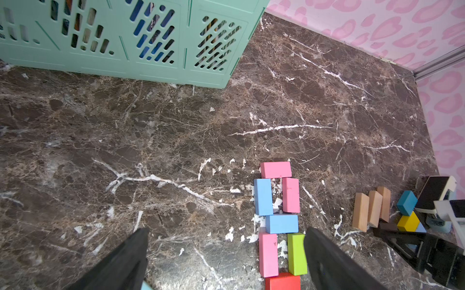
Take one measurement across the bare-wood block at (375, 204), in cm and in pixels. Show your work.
True size: about 7.6 cm
Edge pixels: (374, 226), (376, 191)
Size in pixels = sqrt((376 - 374)^2 + (226 - 191)^2) = 35 px
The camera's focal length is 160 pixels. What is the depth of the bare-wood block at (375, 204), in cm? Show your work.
Distance from the camera = focal length * true size / size in pixels = 160 * 7.6 / 35 = 34.7 cm
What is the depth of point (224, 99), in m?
0.33
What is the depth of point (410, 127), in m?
0.51
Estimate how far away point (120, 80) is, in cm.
27.6
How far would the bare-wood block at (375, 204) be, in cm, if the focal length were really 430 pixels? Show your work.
Distance from the camera = focal length * true size / size in pixels = 430 * 7.6 / 35 = 93.4 cm
